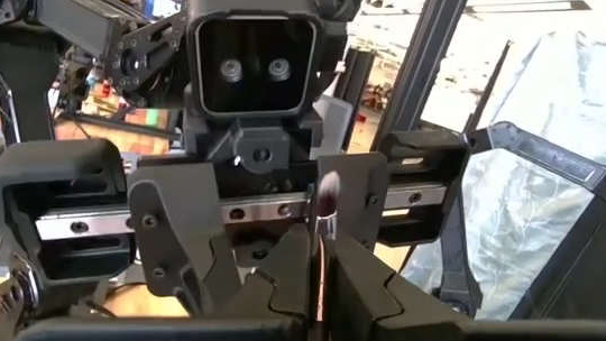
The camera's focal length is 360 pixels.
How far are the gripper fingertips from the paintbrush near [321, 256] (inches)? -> About 0.8 in
